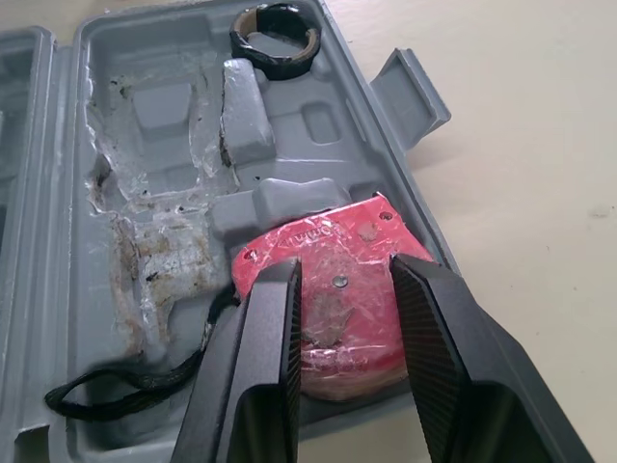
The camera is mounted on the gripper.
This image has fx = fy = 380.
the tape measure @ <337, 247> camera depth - 12 cm
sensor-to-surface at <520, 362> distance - 6 cm
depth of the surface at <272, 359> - 6 cm
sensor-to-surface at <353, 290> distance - 11 cm
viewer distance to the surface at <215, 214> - 14 cm
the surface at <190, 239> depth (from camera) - 14 cm
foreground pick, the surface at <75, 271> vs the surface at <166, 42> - the surface at <75, 271>
